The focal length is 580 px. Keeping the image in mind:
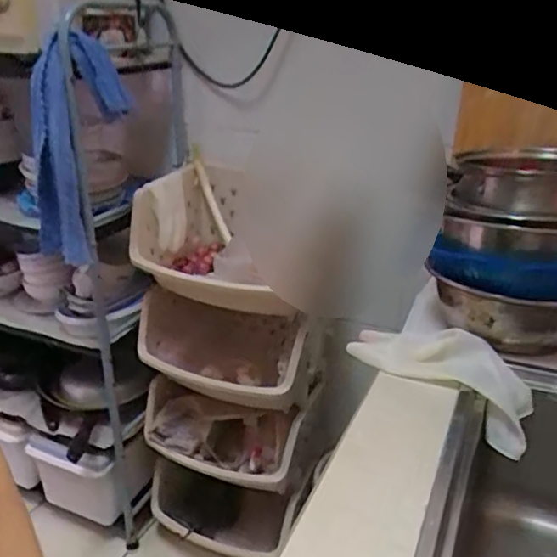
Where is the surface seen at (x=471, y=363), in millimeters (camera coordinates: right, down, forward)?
(247, 109, 746)

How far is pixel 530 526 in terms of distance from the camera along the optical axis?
0.766 metres

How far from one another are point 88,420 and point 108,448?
0.261ft

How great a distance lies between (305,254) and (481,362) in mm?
541

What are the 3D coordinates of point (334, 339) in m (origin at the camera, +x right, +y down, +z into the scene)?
(0.117, 0.126, 1.207)

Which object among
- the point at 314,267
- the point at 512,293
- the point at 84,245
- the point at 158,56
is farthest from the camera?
the point at 158,56

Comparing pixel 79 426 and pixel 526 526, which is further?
pixel 79 426

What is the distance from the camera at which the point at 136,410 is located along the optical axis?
4.325 ft

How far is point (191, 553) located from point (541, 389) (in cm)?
94.2

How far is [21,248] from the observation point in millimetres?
1438

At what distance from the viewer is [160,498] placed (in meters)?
1.368

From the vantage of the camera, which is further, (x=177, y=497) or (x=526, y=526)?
(x=177, y=497)

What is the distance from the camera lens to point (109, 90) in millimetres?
1046

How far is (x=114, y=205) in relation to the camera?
1416 mm

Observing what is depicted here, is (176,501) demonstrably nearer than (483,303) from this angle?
No

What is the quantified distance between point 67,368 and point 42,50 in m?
0.696

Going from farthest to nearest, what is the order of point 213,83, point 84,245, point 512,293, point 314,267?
point 213,83 > point 314,267 > point 84,245 > point 512,293

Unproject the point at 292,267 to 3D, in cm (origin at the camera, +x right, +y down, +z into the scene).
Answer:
(3.1, -2.5, 129.2)

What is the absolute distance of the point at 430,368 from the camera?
0.751m

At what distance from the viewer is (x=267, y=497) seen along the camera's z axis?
4.066 feet

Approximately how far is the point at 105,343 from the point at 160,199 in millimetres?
341

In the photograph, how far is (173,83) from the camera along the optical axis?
1372mm

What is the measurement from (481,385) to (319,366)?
0.553m
